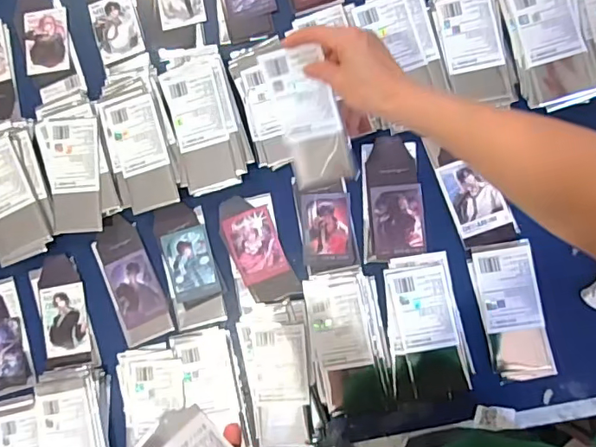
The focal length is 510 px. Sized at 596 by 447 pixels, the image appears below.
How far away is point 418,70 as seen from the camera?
646 mm

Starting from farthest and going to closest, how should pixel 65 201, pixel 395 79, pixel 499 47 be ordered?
pixel 65 201 > pixel 499 47 > pixel 395 79

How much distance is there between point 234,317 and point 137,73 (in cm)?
37.1

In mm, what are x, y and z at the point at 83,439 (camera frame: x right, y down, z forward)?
(-284, 286, 692)

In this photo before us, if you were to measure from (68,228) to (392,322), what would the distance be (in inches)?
18.13

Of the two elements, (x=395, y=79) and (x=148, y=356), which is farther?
(x=148, y=356)

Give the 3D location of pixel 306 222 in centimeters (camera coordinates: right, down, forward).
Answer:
(1.2, -0.2, 68.8)

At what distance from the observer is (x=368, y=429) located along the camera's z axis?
67.0cm

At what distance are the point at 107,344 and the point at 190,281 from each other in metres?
0.151

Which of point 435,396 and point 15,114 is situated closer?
point 435,396

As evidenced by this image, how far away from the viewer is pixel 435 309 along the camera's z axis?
0.652 meters

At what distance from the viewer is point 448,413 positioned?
66.1 cm

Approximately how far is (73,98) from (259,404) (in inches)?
19.78

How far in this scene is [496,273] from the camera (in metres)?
0.647

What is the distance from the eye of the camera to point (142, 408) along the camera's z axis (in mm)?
701

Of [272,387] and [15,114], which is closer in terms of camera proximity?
[272,387]

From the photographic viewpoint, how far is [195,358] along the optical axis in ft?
2.289

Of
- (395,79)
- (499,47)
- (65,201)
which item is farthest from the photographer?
(65,201)

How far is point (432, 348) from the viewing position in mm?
653

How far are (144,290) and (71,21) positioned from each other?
0.419 metres

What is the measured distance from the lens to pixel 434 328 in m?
0.651

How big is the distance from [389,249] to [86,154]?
1.419 feet

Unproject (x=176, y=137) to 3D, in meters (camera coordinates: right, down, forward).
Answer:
(-0.164, -0.116, 0.682)
